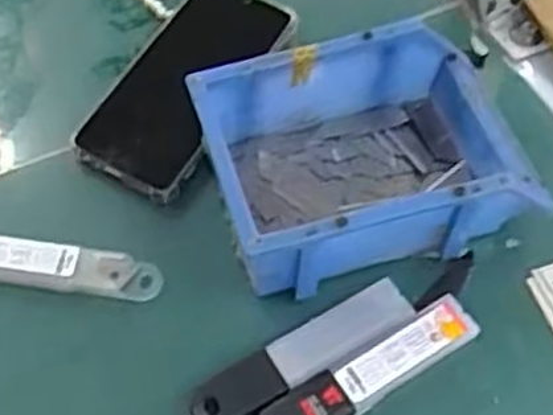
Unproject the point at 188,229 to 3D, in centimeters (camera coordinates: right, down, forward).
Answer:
(-5.2, 1.2, 51.5)

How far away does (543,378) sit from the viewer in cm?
49.0

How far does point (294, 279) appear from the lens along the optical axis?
0.473 m

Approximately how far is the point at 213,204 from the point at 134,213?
4.8 cm

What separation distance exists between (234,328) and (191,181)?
3.80 inches

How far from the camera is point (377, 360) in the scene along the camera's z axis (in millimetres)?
468

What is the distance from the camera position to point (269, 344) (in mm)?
477

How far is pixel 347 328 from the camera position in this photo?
18.85 inches

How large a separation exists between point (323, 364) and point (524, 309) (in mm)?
120

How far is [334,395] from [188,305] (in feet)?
0.306

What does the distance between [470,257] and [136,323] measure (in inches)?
7.51

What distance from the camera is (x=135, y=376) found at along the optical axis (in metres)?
0.470

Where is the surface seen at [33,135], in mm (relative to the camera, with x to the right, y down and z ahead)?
(-155, -45, 540)

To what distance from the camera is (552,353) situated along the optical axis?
0.496m

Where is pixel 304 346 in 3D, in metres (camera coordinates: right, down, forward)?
(0.014, 0.072, 0.473)

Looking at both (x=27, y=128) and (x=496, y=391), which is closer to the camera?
(x=496, y=391)

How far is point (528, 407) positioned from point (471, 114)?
0.161 meters

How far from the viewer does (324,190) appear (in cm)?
52.6

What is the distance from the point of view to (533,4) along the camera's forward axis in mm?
574
